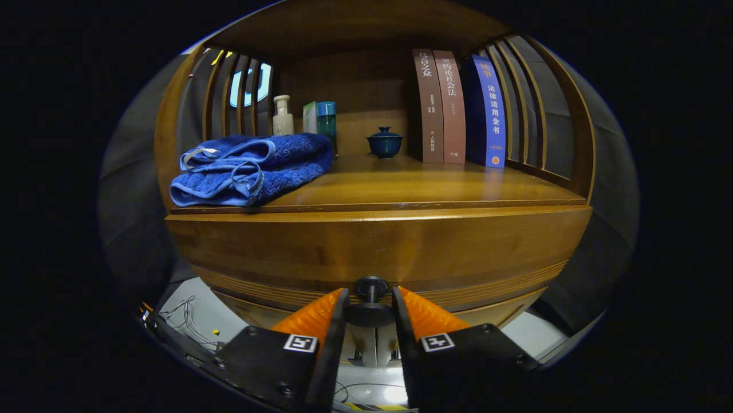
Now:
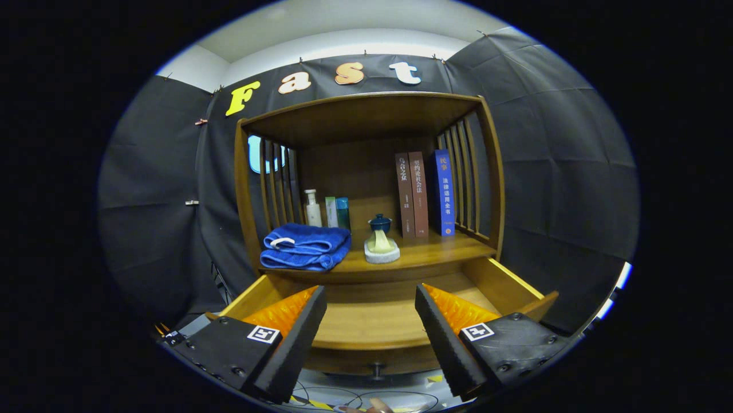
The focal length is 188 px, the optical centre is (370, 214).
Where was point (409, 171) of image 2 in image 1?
[434, 68]
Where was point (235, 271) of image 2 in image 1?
hidden
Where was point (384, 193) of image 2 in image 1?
[394, 106]
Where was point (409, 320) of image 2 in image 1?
hidden
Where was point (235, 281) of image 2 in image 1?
hidden
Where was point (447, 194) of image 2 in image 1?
[495, 105]
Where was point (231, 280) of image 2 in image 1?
hidden
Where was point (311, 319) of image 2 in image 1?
on the gripper
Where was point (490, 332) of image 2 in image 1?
on the gripper
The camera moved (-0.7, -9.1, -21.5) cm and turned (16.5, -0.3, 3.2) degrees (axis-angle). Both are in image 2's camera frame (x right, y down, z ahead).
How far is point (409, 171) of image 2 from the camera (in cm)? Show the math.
Match in image 1: (434, 68)
Lens distortion: too large to triangulate
Depth ≈ 49.0 cm
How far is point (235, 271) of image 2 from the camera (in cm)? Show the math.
Match in image 1: hidden, so can't triangulate
Depth ≈ 108.7 cm
